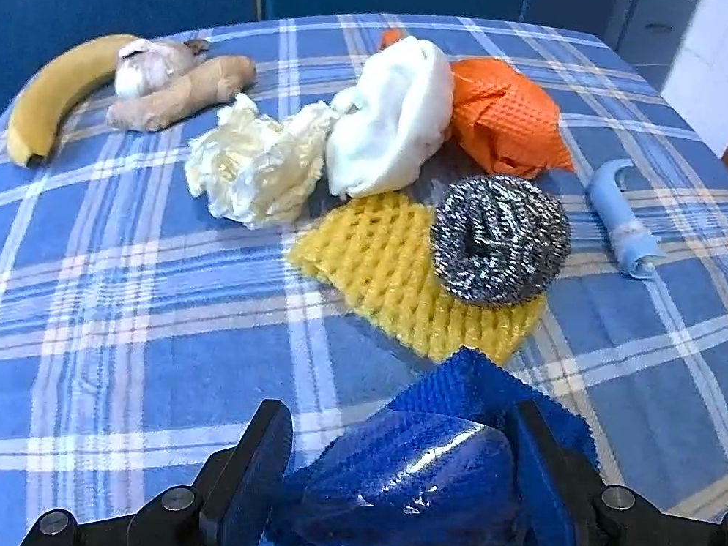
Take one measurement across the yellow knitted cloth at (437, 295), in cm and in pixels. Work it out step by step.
True size ≈ 8.5 cm
Edges: (330, 213), (512, 352)
Size in the image = √((512 - 330)² + (352 - 213)²) = 229 px
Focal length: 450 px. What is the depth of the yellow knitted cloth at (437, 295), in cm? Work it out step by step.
Depth = focal length × true size / size in the image = 450 × 8.5 / 229 = 16.7 cm
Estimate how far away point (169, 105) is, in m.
0.211
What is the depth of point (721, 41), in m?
0.924
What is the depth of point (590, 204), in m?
0.213
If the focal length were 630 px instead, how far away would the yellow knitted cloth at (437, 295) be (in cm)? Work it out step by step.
Depth = focal length × true size / size in the image = 630 × 8.5 / 229 = 23.4 cm
